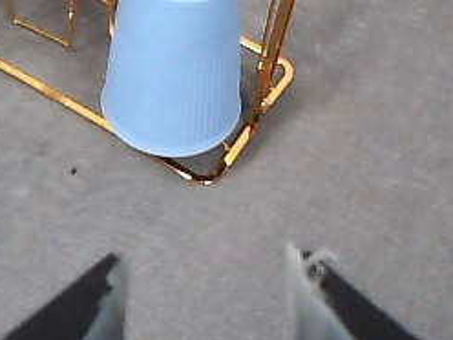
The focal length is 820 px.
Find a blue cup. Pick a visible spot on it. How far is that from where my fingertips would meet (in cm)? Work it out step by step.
Where the fingertips would meet: at (222, 273), depth ≈ 13.4 cm
Blue cup: at (174, 66), depth ≈ 41.1 cm
Forward = object depth - fingertip depth = 41.1 - 13.4 = 27.7 cm
Right of the fingertips ≈ -2.4 cm
Down from the fingertips ≈ -5.0 cm
Total distance = √(forward² + right² + down²) = √(27.7² + (-2.4)² + (-5.0)²) = 28.2 cm
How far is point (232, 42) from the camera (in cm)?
42.5
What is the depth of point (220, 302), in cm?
45.2
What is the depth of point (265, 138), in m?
0.531
